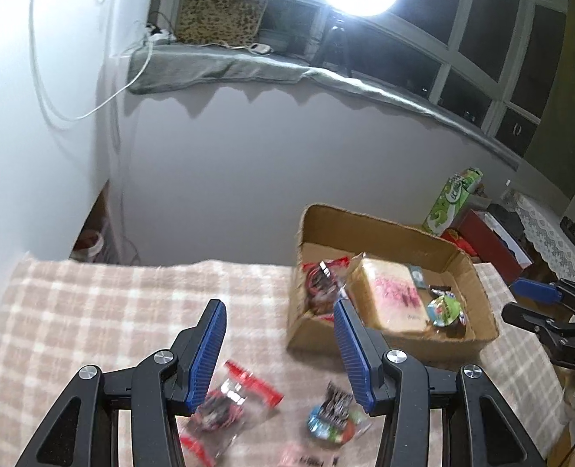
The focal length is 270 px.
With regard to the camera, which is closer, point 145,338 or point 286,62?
point 145,338

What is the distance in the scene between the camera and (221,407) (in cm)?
16.1

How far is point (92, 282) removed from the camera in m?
0.229

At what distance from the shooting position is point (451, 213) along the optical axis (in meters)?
0.858

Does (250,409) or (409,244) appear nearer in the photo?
(250,409)

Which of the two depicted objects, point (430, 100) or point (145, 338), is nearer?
point (145, 338)

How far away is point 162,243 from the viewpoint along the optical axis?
76.5cm

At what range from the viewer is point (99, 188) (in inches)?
20.72

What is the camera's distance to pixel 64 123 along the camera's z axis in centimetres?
30.5

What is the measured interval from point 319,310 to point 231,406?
0.396ft

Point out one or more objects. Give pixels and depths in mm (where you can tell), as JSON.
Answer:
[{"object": "wrapped bread loaf", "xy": [390, 298], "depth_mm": 261}, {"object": "small pink packet", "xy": [306, 463], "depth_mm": 158}, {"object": "cardboard box", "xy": [372, 226], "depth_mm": 343}, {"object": "red-edged clear packet", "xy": [225, 412]}, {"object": "checked cloth", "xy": [111, 295], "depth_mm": 228}, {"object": "round green snack", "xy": [444, 311], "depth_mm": 285}]

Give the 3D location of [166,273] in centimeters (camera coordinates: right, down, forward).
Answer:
(-13.1, 4.3, 26.6)

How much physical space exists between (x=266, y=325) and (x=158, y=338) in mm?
108

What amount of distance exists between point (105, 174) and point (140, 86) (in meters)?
0.240

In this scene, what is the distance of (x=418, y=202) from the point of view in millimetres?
904

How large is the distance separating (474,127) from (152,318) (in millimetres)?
2281

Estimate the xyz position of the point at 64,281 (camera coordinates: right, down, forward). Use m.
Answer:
(-0.245, 0.053, 0.215)

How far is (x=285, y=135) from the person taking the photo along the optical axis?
25.06 inches
